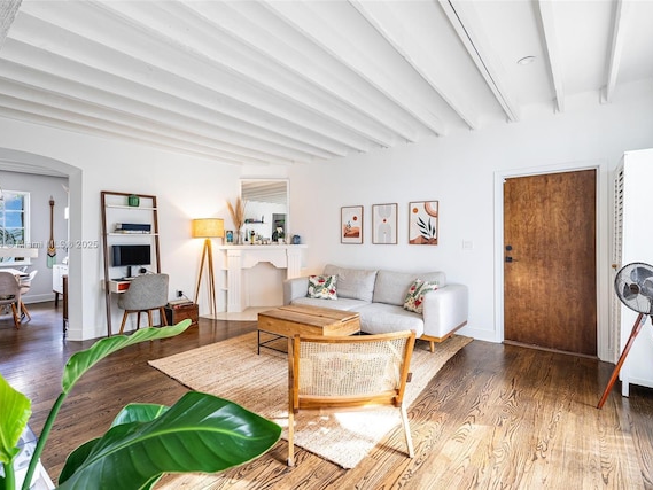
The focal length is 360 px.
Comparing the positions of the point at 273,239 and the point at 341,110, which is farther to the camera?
the point at 273,239

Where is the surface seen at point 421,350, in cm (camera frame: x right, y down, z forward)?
(99, 110, 377)

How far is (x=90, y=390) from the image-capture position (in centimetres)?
279

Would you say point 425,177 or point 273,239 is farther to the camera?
point 273,239

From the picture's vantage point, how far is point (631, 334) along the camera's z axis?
248 cm

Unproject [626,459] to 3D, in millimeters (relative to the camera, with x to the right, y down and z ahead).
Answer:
(1618, 1161, 1983)

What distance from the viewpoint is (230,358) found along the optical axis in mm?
3528

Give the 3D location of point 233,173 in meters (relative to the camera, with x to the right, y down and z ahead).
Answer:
(-1.53, -1.17, 5.85)

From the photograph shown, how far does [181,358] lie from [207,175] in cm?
298

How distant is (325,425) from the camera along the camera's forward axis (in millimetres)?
2333

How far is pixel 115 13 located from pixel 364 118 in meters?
2.57

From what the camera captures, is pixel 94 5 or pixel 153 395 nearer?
pixel 94 5

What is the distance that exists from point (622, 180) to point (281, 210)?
4.41 metres

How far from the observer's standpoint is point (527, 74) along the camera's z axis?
125 inches

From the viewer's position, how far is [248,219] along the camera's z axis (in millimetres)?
5946

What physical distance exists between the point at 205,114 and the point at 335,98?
137cm

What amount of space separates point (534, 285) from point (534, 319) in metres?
0.37

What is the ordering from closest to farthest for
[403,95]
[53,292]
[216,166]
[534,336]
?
[403,95], [534,336], [216,166], [53,292]

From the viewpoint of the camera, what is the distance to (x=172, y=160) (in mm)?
5052

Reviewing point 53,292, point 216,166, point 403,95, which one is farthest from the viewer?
point 53,292

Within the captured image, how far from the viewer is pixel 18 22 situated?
2.15 meters

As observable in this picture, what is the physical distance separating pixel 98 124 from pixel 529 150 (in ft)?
15.3

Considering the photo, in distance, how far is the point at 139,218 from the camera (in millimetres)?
4732
